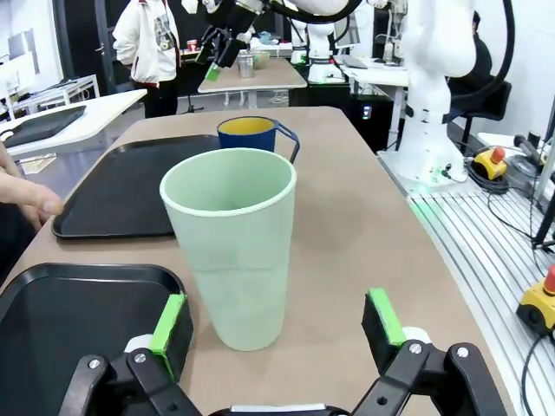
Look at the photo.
**Question:** With +z pointing forward from the camera, does the blue mug have the greater z coordinate compared with the pale green tumbler? Format: JSON
**Answer:** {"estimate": "yes"}

**Question:** If depth is the z coordinate along the optical axis, pointing away from the lens, is the depth of the pale green tumbler lower than that of the blue mug? Format: JSON
**Answer:** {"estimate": "yes"}

